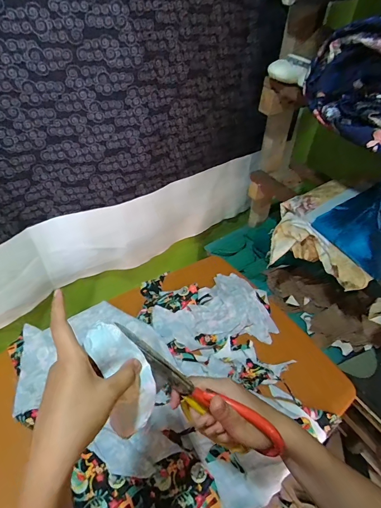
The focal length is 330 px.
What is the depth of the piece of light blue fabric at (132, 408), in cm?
32.9
